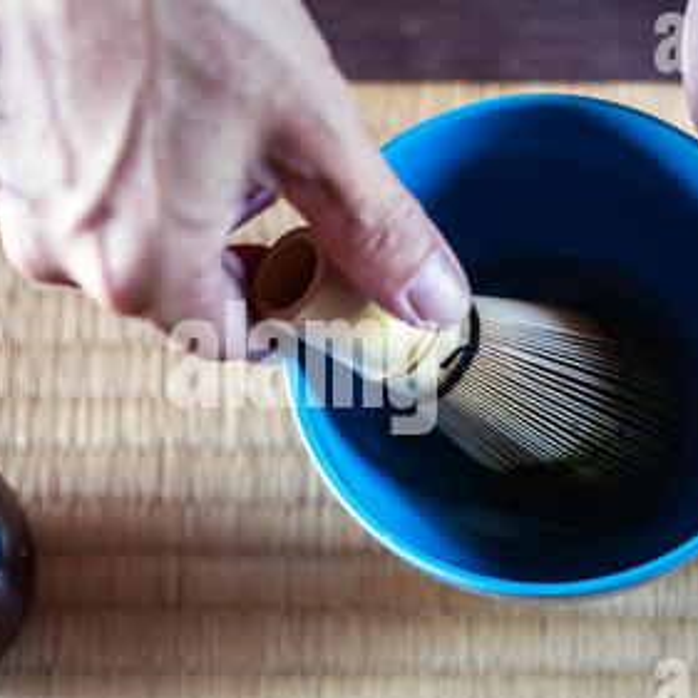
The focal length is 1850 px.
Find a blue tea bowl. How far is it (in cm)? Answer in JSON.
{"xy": [624, 239], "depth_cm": 47.1}
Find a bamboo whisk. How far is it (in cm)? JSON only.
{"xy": [503, 378], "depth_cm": 45.5}
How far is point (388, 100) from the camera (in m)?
0.529
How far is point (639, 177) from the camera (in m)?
0.447
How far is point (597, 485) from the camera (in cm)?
47.8
